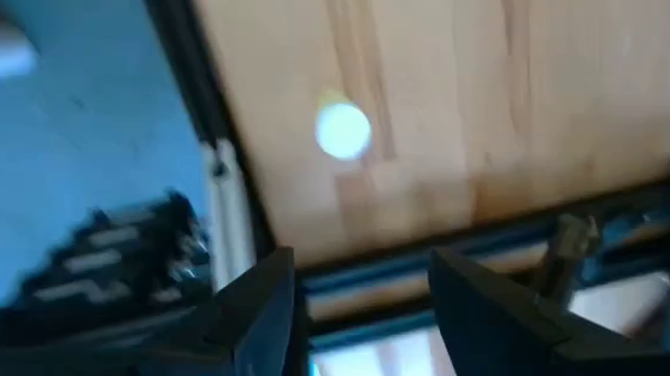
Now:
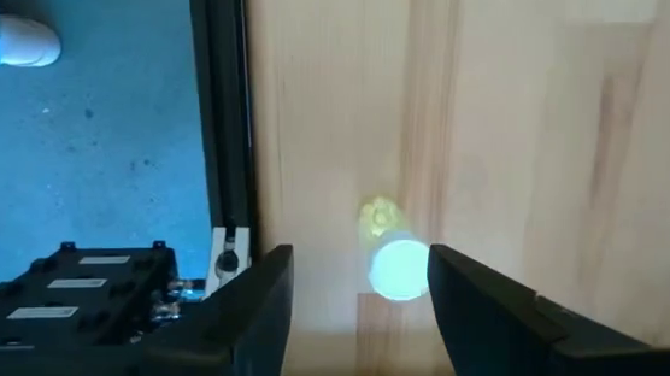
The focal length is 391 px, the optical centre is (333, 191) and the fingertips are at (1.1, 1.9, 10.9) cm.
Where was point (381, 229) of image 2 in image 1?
[331, 106]
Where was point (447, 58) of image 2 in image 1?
out of view
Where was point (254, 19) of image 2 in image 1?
out of view
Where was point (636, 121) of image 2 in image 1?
out of view
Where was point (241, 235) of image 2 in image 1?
[224, 147]
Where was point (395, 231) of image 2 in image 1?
[343, 105]
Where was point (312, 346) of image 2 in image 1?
[306, 226]
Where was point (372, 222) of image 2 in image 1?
[325, 104]
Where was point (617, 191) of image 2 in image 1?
[530, 43]
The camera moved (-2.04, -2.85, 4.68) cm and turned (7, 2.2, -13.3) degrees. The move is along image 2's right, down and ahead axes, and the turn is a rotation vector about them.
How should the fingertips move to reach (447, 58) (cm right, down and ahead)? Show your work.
Same point in image 1: out of view, so can't triangulate
Depth: about 19.3 cm
Right of the camera = (x - centre x) * depth / focal length = (447 - 333) * 19.3 / 391 = 5.6 cm
Down from the camera = (y - centre y) * depth / focal length = (58 - 191) * 19.3 / 391 = -6.6 cm
From the fingertips = (right, down, depth) - fingertips = (5.6, -6.6, 19.3) - (1.1, 1.9, 10.9) = (4.5, -8.5, 8.4) cm
If I closed now, would that point be between the fingertips? no
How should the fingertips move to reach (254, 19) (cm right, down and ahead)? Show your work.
Same point in image 1: out of view, so can't triangulate
Depth: about 18.9 cm
Right of the camera = (x - centre x) * depth / focal length = (254 - 333) * 18.9 / 391 = -3.8 cm
Down from the camera = (y - centre y) * depth / focal length = (19 - 191) * 18.9 / 391 = -8.3 cm
From the fingertips = (right, down, depth) - fingertips = (-3.8, -8.3, 18.9) - (1.1, 1.9, 10.9) = (-4.9, -10.2, 8.0) cm
If I closed now, would that point be between the fingertips? no
